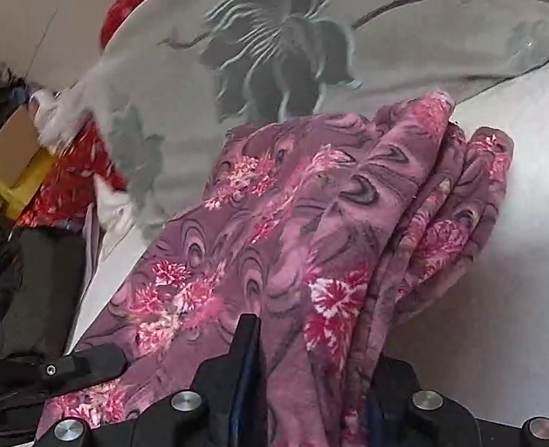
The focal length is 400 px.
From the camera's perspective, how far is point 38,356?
56.3 centimetres

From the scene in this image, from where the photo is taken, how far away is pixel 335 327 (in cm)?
9.2

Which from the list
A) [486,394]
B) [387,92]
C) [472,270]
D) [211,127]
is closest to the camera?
[486,394]

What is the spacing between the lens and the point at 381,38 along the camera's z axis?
0.266 m

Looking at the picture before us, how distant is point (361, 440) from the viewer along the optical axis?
3.13 inches

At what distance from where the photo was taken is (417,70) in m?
0.267

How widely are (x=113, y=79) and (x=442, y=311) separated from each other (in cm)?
44.8

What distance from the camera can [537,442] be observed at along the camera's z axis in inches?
2.27

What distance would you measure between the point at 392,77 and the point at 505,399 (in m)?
0.236

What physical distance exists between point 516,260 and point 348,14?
213 mm

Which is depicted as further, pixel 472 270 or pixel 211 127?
pixel 211 127

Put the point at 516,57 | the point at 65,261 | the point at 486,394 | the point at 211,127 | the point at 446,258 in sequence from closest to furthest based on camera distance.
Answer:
the point at 446,258, the point at 486,394, the point at 516,57, the point at 211,127, the point at 65,261

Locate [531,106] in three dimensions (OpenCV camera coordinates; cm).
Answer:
(17.5, -8.0, 22.1)

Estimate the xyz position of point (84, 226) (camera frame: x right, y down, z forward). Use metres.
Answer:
(-0.449, 0.008, 0.858)

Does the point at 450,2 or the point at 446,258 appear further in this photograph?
the point at 450,2

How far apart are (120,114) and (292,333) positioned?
17.61 inches

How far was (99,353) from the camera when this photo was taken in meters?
0.200

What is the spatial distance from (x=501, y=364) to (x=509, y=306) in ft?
0.100

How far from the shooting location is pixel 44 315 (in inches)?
23.83

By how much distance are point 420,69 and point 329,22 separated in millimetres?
80

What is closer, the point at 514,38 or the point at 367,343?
the point at 367,343

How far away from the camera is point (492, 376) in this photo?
0.157m

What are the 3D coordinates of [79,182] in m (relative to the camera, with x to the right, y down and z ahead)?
(-0.446, -0.093, 0.823)
